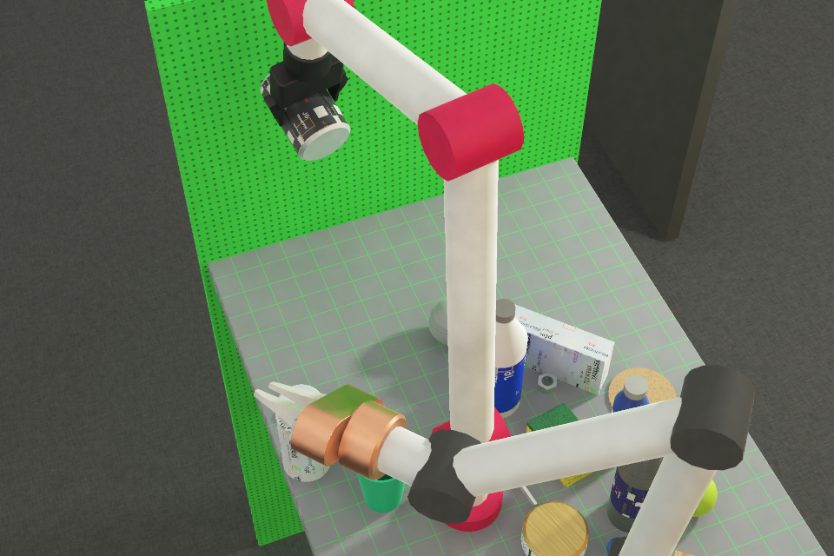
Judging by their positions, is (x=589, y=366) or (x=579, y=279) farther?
(x=579, y=279)

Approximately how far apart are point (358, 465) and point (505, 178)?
844mm

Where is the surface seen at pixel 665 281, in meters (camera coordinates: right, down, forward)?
(0.603, 0.009, 3.118)

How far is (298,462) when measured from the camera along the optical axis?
5.470 feet

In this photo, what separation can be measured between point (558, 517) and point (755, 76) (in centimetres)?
224.4

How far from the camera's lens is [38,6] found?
3.739 metres

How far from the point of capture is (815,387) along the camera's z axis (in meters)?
2.930

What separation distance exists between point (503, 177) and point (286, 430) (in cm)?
64.0

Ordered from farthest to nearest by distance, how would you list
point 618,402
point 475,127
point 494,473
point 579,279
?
point 579,279 > point 618,402 > point 494,473 > point 475,127

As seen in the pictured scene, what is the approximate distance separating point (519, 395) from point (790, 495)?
1.239 metres

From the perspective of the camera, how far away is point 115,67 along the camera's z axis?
11.749ft

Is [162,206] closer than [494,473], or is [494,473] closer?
[494,473]

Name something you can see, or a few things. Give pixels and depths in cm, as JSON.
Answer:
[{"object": "can", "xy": [554, 531], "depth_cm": 163.1}, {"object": "nut", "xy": [549, 379], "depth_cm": 180.7}]

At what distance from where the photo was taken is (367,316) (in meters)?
1.882

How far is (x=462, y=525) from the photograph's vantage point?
65.01 inches

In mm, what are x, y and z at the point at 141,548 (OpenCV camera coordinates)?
(-576, 565, 2678)

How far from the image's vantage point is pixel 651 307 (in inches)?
74.55

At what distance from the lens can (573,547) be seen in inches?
63.65
